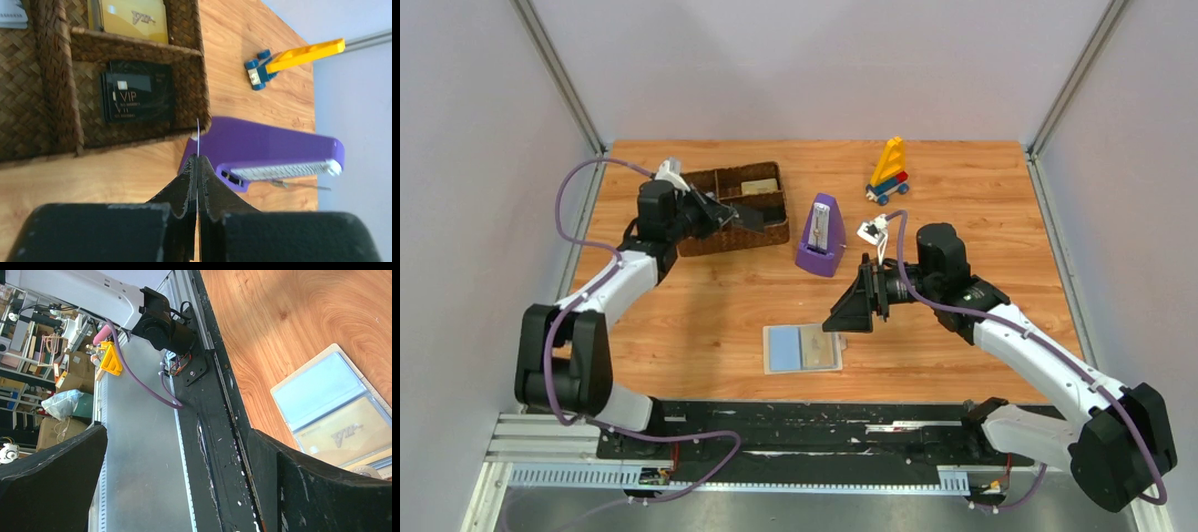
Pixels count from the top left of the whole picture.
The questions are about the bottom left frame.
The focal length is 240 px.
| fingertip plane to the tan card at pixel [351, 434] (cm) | 5.9 |
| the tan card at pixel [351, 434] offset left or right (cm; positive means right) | 18.6 |
